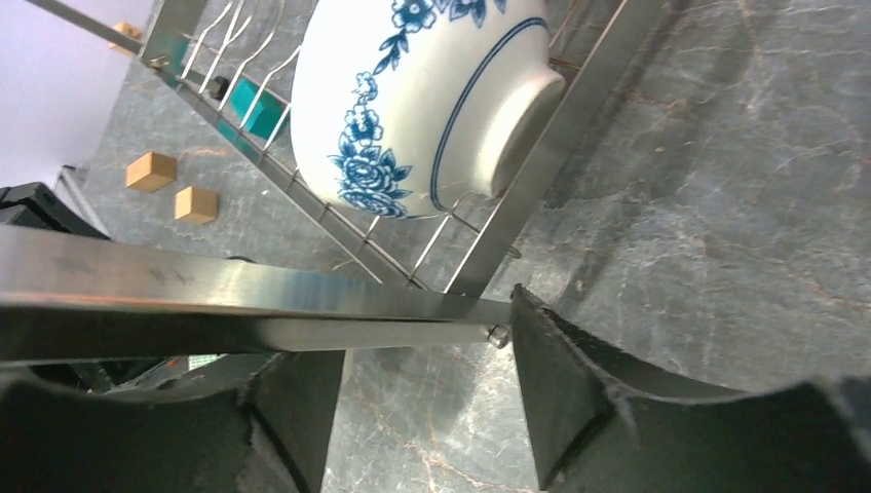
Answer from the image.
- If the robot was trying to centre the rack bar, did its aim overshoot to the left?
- No
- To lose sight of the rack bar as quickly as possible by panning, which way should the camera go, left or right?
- Right
